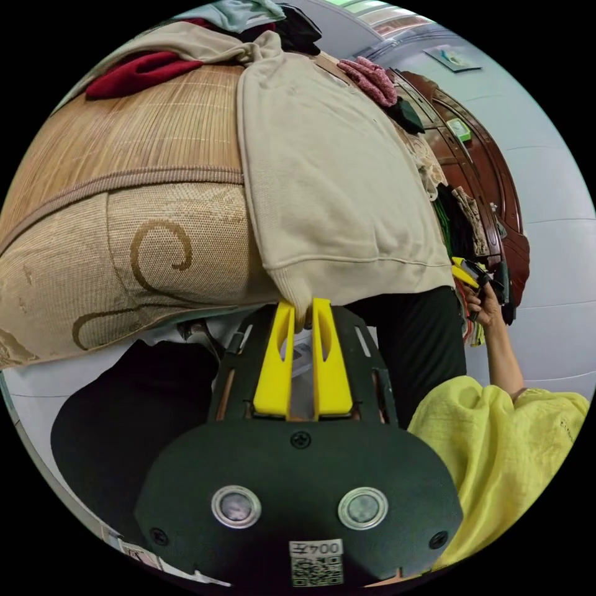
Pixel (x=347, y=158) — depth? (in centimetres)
22.7 centimetres.
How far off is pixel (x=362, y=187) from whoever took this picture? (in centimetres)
24.4 centimetres.
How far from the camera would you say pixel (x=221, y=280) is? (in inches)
7.0 inches.
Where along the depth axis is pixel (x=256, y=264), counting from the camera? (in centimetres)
18.6 centimetres.
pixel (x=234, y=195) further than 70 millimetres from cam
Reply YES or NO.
YES.
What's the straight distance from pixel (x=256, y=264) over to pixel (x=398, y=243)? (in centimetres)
27.4 centimetres.
